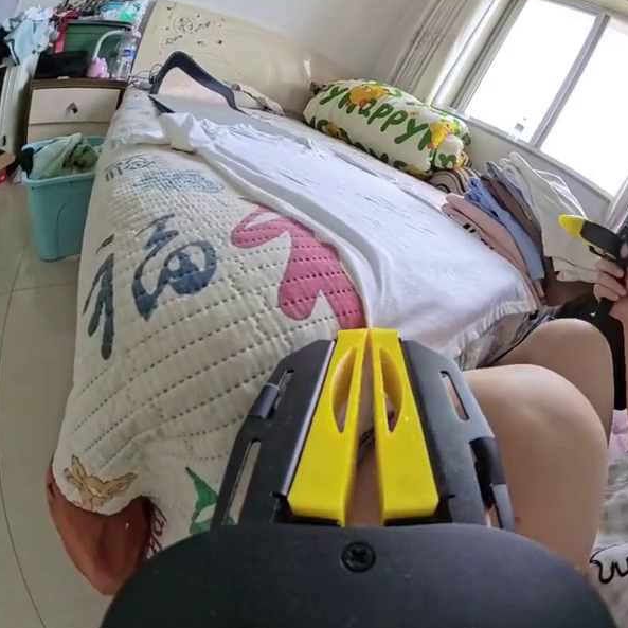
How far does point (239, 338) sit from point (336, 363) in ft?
0.258

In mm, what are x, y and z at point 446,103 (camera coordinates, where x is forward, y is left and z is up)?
(2062, -1081, 1879)

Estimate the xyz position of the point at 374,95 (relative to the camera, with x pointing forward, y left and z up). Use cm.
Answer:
(168.9, -35.1, 149.0)

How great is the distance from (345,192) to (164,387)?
0.380 m

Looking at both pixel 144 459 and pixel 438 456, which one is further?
pixel 144 459

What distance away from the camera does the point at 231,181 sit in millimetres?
330

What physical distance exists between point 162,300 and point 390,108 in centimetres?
204.6

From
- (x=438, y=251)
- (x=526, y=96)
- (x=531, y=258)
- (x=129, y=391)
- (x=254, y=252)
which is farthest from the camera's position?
(x=526, y=96)

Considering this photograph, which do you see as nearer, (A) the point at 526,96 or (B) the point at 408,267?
(B) the point at 408,267

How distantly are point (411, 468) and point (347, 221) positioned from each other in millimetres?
274

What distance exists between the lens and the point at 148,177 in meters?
0.292

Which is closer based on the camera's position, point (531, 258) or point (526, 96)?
point (531, 258)

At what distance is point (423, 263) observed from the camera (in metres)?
0.311

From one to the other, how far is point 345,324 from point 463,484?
0.143 metres

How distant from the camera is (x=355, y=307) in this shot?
0.675ft

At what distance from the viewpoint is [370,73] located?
2339mm

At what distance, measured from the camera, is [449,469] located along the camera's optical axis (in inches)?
2.38

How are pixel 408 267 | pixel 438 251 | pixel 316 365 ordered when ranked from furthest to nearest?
1. pixel 438 251
2. pixel 408 267
3. pixel 316 365

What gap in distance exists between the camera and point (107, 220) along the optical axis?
23.6cm

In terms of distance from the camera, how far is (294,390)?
0.092m

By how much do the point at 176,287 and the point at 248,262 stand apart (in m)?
0.049

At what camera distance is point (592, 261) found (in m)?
0.582

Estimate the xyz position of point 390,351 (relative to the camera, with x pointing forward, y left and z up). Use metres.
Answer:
(0.106, -0.028, -0.014)
